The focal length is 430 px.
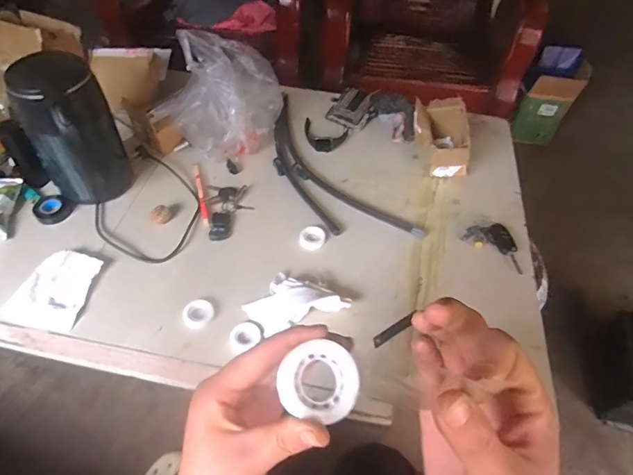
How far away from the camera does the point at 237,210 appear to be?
2.799 ft

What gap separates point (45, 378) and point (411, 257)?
93.2cm

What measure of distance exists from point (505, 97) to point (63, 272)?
1.331 metres

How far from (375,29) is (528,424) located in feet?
5.987

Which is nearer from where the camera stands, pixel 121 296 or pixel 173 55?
pixel 121 296

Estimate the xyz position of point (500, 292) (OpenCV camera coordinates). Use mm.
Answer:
(314, 94, 731)

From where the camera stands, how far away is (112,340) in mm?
680

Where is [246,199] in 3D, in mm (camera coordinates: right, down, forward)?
(-142, -77, 872)

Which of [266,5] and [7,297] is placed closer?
[7,297]

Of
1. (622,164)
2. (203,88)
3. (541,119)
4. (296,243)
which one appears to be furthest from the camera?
(622,164)

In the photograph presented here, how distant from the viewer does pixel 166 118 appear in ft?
2.998

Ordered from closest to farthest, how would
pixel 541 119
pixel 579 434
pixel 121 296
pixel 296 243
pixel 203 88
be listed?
1. pixel 121 296
2. pixel 296 243
3. pixel 203 88
4. pixel 579 434
5. pixel 541 119

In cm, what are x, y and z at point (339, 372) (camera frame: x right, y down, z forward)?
(1.4, 8.4, 26.6)

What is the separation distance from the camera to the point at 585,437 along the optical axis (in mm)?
1017

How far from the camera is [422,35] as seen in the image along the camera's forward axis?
1.687 metres

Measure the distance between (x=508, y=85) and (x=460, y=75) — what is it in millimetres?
153

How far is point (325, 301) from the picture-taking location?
687mm

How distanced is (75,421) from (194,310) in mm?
591

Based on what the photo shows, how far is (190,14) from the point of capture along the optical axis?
1609 millimetres

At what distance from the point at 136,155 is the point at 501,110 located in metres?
1.140

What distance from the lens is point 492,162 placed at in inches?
37.22

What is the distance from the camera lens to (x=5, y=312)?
70.4cm

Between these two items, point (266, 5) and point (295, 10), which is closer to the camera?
point (295, 10)
